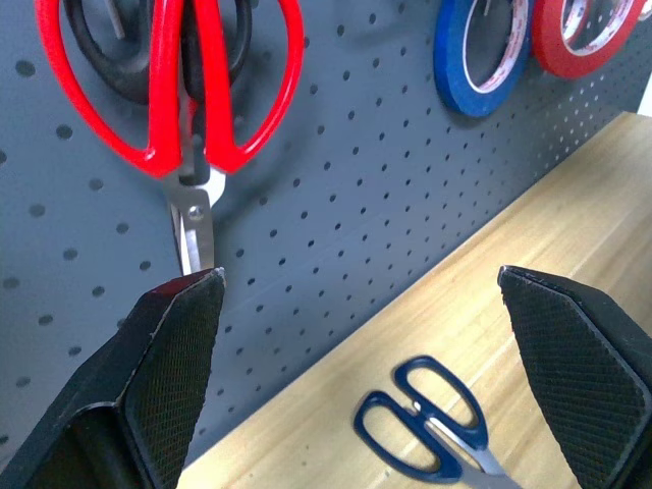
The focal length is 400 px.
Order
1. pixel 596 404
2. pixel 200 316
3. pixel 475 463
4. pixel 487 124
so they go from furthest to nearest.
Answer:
pixel 487 124 > pixel 475 463 > pixel 200 316 > pixel 596 404

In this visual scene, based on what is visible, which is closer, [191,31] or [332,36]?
[191,31]

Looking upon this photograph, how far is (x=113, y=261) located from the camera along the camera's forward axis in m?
0.19

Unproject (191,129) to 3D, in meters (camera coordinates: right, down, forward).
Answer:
(-0.052, -0.046, 0.155)

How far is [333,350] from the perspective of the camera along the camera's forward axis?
0.34 metres

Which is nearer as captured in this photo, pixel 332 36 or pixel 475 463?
pixel 332 36

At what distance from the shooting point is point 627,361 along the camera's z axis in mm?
62

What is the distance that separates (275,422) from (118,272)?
171 mm

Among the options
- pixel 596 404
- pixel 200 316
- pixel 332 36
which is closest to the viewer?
pixel 596 404

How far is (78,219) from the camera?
0.17 m

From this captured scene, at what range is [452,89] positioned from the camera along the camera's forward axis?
27.8 cm

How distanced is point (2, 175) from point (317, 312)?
0.705ft

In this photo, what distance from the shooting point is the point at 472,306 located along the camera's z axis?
357 millimetres

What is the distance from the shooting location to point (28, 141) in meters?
0.15

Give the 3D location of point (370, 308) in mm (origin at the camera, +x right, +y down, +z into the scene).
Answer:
(39, 54, 358)

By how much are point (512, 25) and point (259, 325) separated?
29.4 centimetres

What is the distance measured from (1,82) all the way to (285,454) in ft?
0.87

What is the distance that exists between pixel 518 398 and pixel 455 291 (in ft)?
0.36

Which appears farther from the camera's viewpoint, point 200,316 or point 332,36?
point 332,36

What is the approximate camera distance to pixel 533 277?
8.9 centimetres

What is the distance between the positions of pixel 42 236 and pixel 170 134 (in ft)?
0.25

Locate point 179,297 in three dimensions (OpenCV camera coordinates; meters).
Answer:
(-0.028, 0.010, 0.078)

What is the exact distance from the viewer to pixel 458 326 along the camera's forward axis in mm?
343
